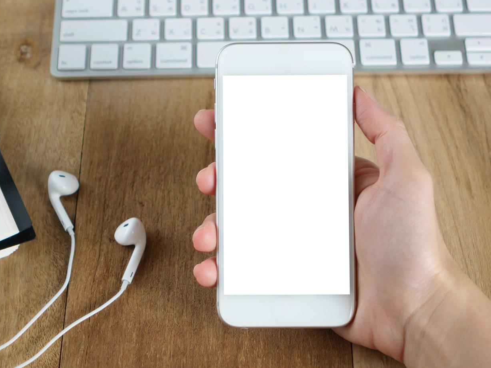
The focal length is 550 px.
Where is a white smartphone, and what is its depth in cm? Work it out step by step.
Location: (285, 184)
Edge pixels: (282, 44), (287, 325)
Size in the image = sqrt((287 - 282)**2 + (325 - 44)**2) = 281 px
Real size ~ 14.1 cm
Distance from the camera = focal length * real size / size in the image = 550 * 14.1 / 281 = 27.6 cm
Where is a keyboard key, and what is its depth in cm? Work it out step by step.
Location: (93, 30)
Edge pixels: (59, 30), (126, 30)
Size in the image = 126 - 59 = 67 px
Real size ~ 4.0 cm
Distance from the camera = focal length * real size / size in the image = 550 * 4.0 / 67 = 32.8 cm
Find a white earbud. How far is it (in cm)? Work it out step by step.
Location: (130, 238)
Edge pixels: (130, 283), (132, 218)
Size in the image = sqrt((132 - 130)**2 + (283 - 218)**2) = 65 px
Real size ~ 3.4 cm
Distance from the camera = focal length * real size / size in the image = 550 * 3.4 / 65 = 28.8 cm
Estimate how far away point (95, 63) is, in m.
0.325
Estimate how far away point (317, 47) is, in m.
0.277
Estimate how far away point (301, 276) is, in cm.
27.3
